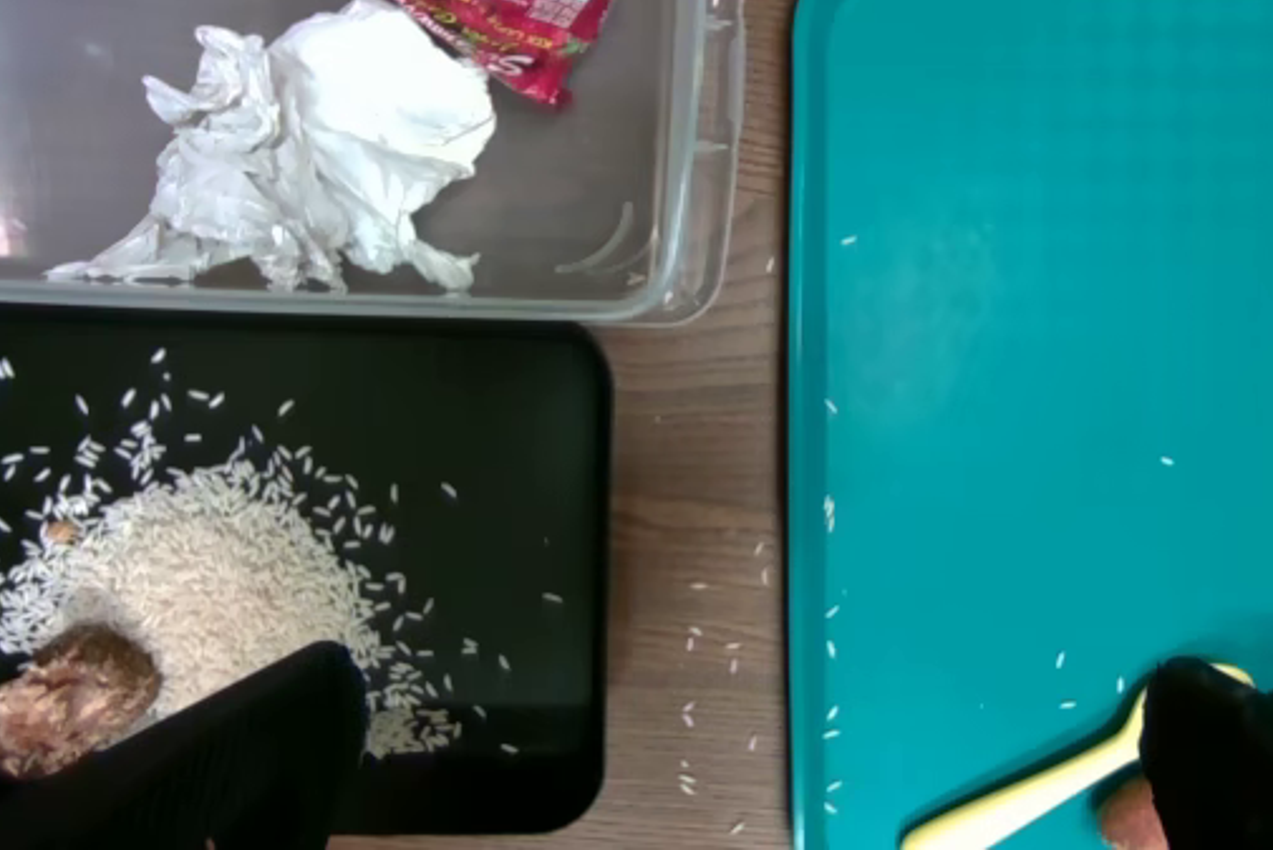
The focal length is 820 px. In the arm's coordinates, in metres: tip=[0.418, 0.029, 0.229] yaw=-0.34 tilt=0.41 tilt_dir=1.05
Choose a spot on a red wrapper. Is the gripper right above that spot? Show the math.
Red wrapper: pixel (510, 1)
Spot straight below the gripper: (706, 452)
Gap right in the picture ~ -0.072 m
Gap up in the picture ~ 0.164 m
Picture right, in the arm's axes = (cos(yaw), sin(yaw)) = (cos(-0.34), sin(-0.34)) = (0.943, -0.333)
Picture up, in the arm's axes = (-sin(yaw), cos(yaw)) = (0.333, 0.943)
Move = gap right * picture right + gap up * picture up = -0.072 * (0.943, -0.333) + 0.164 * (0.333, 0.943) = (-0.013, 0.179) m
New position = tip + move = (0.418, 0.029) + (-0.013, 0.179) = (0.405, 0.208) m
Length of the move = sqrt((-0.013)**2 + 0.179**2) = 0.179 m
Lined up (within 0.02 m)? 0.179 >= 0.02, so no
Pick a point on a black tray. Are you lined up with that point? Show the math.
Black tray: pixel (465, 404)
Spot straight below the gripper: (706, 452)
Gap right in the picture ~ -0.094 m
Gap up in the picture ~ 0.019 m
Picture right, in the arm's axes = (cos(yaw), sin(yaw)) = (cos(-0.34), sin(-0.34)) = (0.943, -0.333)
Picture up, in the arm's axes = (-sin(yaw), cos(yaw)) = (0.333, 0.943)
Move = gap right * picture right + gap up * picture up = -0.094 * (0.943, -0.333) + 0.019 * (0.333, 0.943) = (-0.082, 0.049) m
New position = tip + move = (0.418, 0.029) + (-0.082, 0.049) = (0.336, 0.078) m
Length of the move = sqrt((-0.082)**2 + 0.049**2) = 0.096 m
Lined up (within 0.02 m)? 0.096 >= 0.02, so no
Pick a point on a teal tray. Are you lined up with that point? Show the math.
Teal tray: pixel (1165, 155)
Spot straight below the gripper: (706, 452)
Gap right in the picture ~ 0.183 m
Gap up in the picture ~ 0.122 m
Picture right, in the arm's axes = (cos(yaw), sin(yaw)) = (cos(-0.34), sin(-0.34)) = (0.943, -0.333)
Picture up, in the arm's axes = (-sin(yaw), cos(yaw)) = (0.333, 0.943)
Move = gap right * picture right + gap up * picture up = 0.183 * (0.943, -0.333) + 0.122 * (0.333, 0.943) = (0.213, 0.054) m
New position = tip + move = (0.418, 0.029) + (0.213, 0.054) = (0.631, 0.083) m
Length of the move = sqrt(0.213**2 + 0.054**2) = 0.220 m
Lined up (within 0.02 m)? 0.220 >= 0.02, so no
